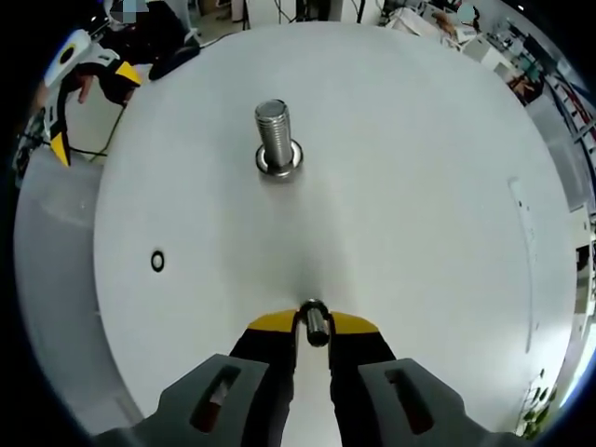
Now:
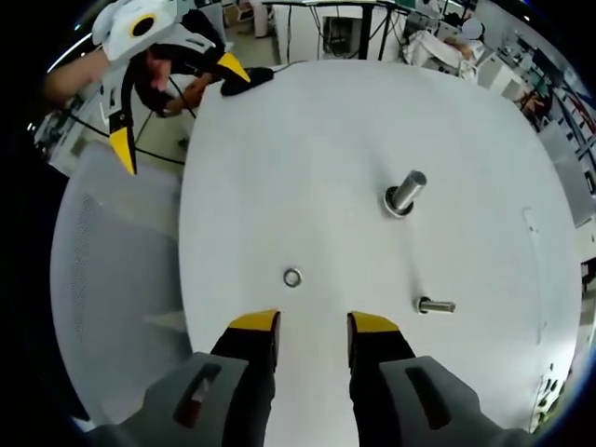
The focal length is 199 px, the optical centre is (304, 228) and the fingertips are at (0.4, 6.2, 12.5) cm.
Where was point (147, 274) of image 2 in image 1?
[74, 268]
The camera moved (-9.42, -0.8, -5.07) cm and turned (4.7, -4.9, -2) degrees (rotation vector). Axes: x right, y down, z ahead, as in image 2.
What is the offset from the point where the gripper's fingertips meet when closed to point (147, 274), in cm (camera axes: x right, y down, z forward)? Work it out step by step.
Same point in image 1: (74, 268)
Lens distortion: too large to triangulate
Depth by eye ~ 18.6 cm
Right of the camera ~ -19.7 cm
Down from the camera ~ 5.8 cm
From the fingertips = (right, down, depth) - fingertips = (-19.7, 5.8, 18.6) - (0.4, 6.2, 12.5) = (-20.1, -0.4, 6.1) cm
Between the fingers? no
